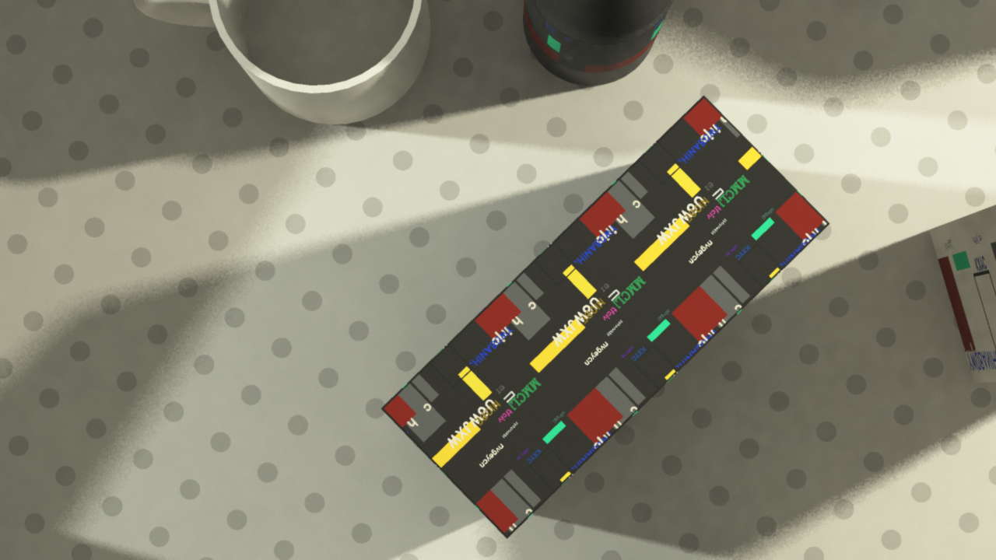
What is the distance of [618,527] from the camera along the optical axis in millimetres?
955

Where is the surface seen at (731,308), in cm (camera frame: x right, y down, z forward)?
(8.1, 1.0, 76.1)

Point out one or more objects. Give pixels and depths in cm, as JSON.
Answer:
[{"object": "box", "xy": [604, 316], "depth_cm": 76.1}]

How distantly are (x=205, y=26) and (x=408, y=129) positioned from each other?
0.100 metres

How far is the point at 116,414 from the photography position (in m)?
0.958

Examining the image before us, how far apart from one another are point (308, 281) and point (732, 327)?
0.614 ft

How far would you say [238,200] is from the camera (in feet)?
3.158

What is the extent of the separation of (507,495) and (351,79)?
196 millimetres

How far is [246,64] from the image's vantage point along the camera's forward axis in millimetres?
863

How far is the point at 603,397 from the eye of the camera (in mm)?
760

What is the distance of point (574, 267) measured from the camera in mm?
762

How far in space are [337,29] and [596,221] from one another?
0.243m

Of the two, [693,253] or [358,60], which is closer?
[693,253]

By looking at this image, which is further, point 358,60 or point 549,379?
point 358,60

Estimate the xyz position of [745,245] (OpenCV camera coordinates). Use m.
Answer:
(0.086, -0.012, 0.762)

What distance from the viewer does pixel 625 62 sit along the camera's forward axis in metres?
0.914

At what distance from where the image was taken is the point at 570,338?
76.1cm

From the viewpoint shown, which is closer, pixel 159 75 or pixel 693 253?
pixel 693 253
